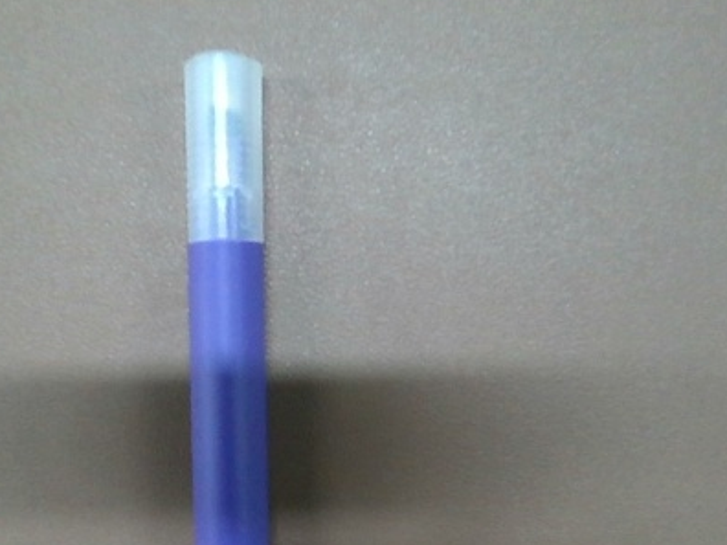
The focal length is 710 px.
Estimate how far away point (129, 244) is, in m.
0.145
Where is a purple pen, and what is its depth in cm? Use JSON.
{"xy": [223, 81], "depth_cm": 12.8}
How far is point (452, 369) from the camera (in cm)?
14.5
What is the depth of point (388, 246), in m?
0.143
